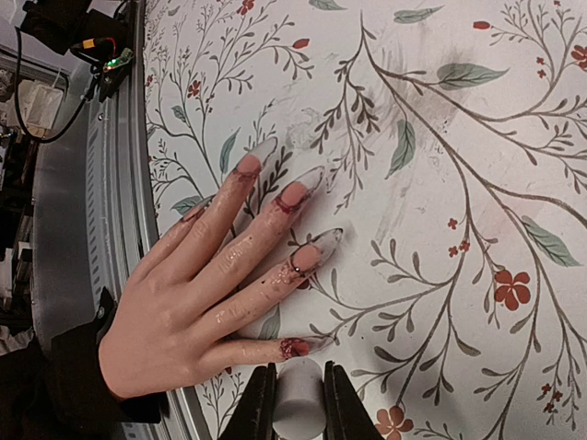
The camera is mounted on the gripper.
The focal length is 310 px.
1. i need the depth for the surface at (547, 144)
approx. 9.0cm
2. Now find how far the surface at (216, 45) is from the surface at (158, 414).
approx. 27.9cm
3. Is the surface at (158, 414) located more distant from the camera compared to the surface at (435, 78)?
yes
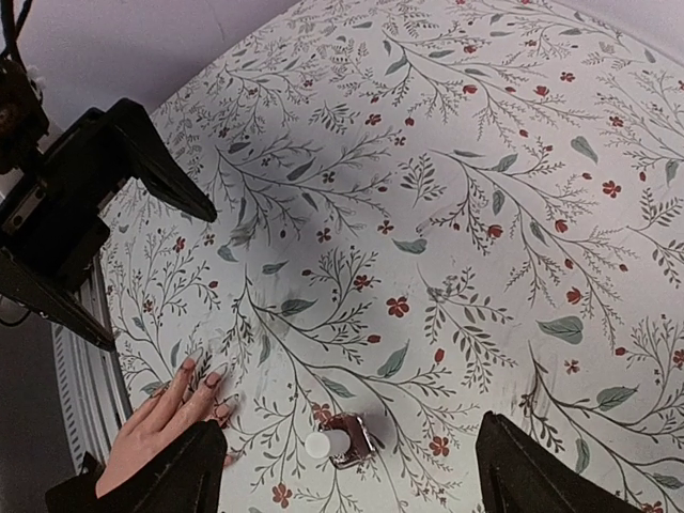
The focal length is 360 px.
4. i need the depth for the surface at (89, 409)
approx. 32.8cm
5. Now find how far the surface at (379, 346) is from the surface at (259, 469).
approx. 13.6cm
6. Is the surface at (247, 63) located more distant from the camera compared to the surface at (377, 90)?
yes
